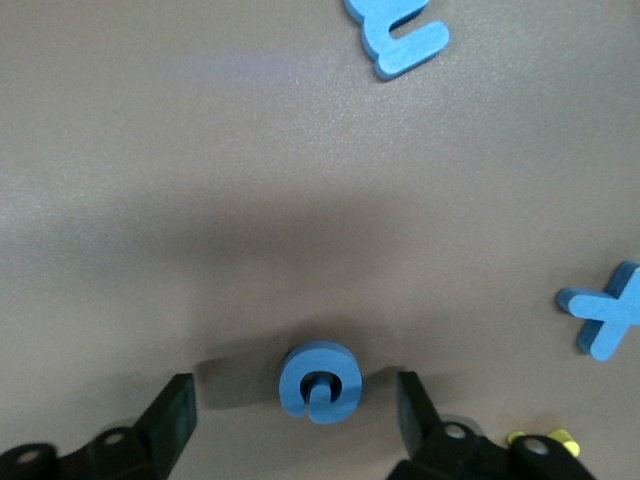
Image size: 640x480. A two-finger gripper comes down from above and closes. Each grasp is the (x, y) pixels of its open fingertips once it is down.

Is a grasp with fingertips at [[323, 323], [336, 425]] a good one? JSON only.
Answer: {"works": true}

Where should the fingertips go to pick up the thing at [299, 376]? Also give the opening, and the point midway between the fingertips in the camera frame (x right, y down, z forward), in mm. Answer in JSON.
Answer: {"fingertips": [[253, 375], [388, 378]], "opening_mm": 52, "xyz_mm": [-1, 52, 148]}

